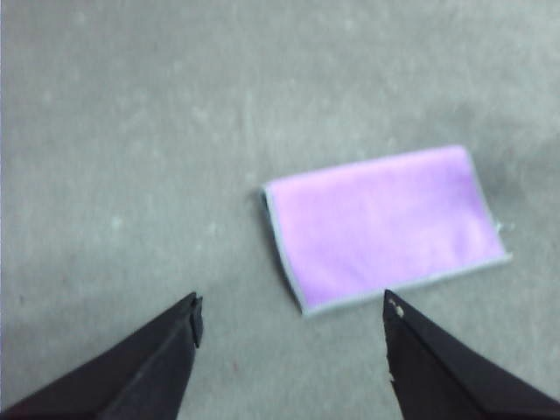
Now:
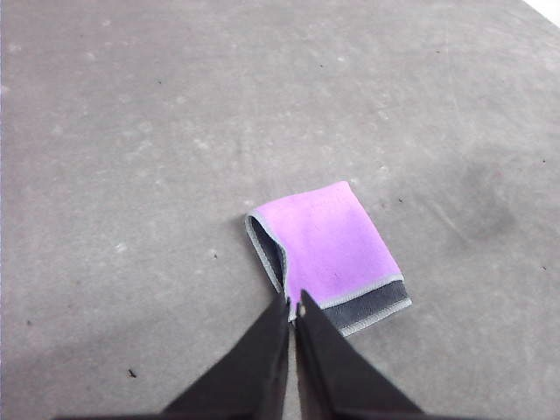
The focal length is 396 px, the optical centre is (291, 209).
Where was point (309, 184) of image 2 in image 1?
[313, 156]
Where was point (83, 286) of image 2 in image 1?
[77, 261]
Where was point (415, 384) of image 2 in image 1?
hidden
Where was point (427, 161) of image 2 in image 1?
[437, 134]
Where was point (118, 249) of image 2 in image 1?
[114, 223]
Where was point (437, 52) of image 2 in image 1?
[451, 17]
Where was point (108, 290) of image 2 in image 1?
[103, 265]
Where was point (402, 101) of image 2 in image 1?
[412, 69]
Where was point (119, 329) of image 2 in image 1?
[115, 305]
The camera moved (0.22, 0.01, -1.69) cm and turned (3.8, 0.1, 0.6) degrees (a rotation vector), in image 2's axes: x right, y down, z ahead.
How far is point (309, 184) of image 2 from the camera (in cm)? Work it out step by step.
In image 1: (313, 156)
Lens distortion: small
Corrected for the turn = (313, 156) rotated by (-3.8, -0.1, -0.6) degrees = (312, 182)
Parallax in x = 312 - 309 = 3 px, too small to triangulate
Estimated depth ≈ 43.6 cm
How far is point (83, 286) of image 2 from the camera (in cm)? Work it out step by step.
In image 1: (77, 261)
Lens distortion: small
Corrected for the turn = (77, 261) rotated by (-3.8, -0.1, -0.6) degrees = (74, 290)
Parallax in x = 74 - 83 = -9 px, too small to triangulate
Estimated depth ≈ 32.0 cm
